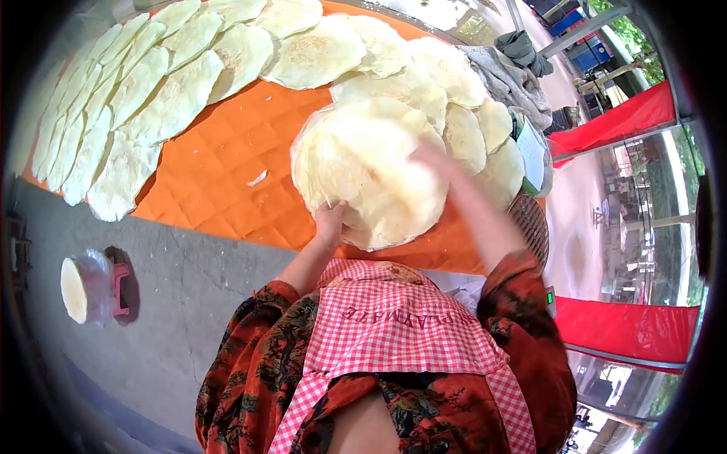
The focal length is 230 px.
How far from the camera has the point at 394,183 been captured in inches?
21.32

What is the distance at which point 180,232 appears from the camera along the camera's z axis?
1.08 m

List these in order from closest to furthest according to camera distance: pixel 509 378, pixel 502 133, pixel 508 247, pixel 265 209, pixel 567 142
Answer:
pixel 509 378
pixel 508 247
pixel 265 209
pixel 502 133
pixel 567 142

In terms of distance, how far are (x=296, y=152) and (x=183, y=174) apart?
1.033 feet

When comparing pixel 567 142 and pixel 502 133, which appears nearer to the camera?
pixel 502 133

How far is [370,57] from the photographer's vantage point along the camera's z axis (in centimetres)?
63.4

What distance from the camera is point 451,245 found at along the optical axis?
2.227ft

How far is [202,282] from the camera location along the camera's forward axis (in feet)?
3.64

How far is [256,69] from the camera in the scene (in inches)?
20.29

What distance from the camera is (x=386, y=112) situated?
575 mm

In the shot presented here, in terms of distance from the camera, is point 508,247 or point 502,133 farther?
point 502,133

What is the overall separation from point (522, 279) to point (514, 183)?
2.063ft

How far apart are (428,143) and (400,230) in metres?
0.24

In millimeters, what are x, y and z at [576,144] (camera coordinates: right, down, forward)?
(1832, -711, 1213)

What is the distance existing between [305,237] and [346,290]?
0.27 meters

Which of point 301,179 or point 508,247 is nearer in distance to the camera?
point 508,247

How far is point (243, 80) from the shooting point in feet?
1.68

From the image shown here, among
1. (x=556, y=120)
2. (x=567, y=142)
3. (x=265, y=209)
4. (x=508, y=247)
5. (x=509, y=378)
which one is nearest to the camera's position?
(x=509, y=378)

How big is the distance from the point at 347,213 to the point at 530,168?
871mm

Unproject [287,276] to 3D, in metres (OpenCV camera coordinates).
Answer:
(-0.130, 0.085, 0.399)

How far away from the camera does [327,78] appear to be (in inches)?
22.70

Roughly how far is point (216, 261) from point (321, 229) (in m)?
1.01

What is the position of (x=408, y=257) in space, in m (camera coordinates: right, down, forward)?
(0.131, 0.077, 0.615)
